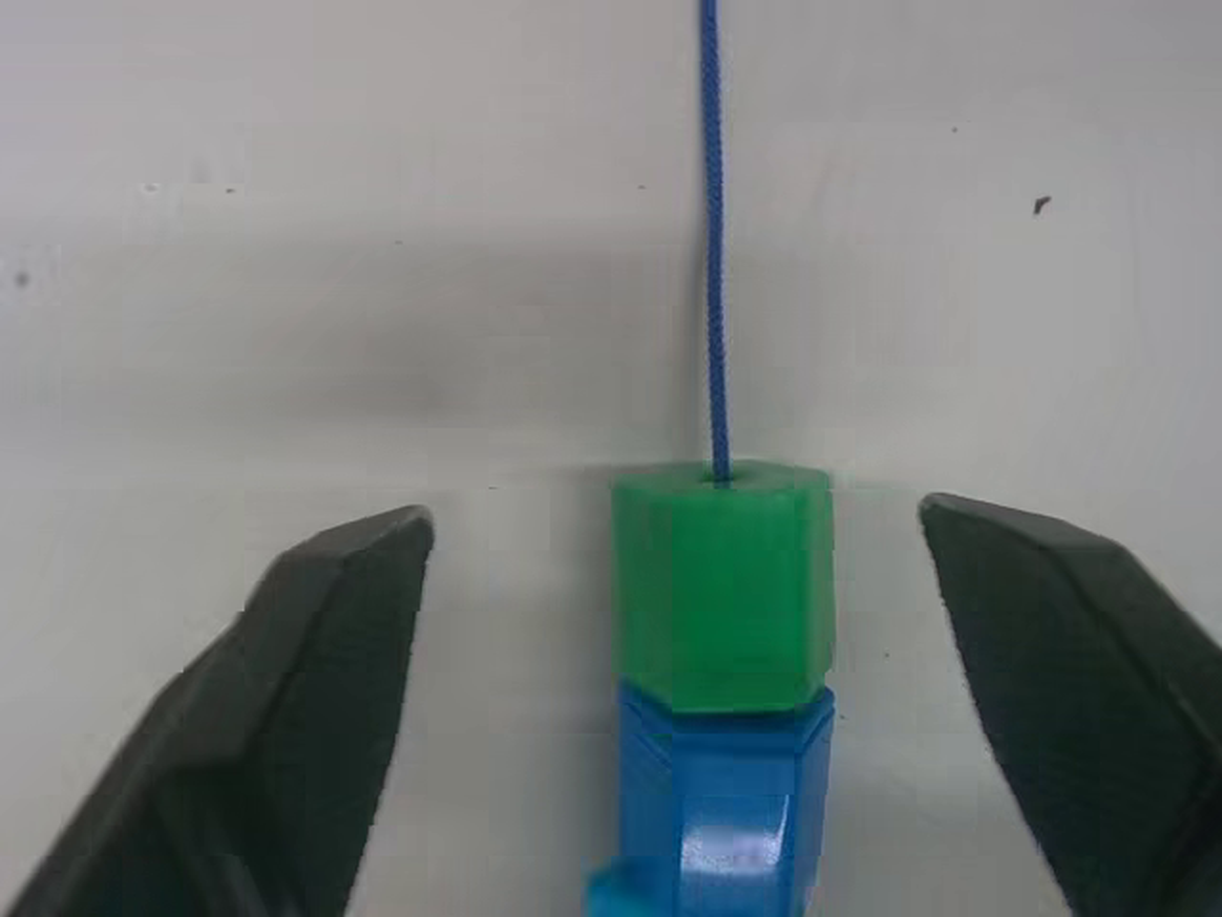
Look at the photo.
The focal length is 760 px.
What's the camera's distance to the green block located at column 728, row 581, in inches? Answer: 4 in.
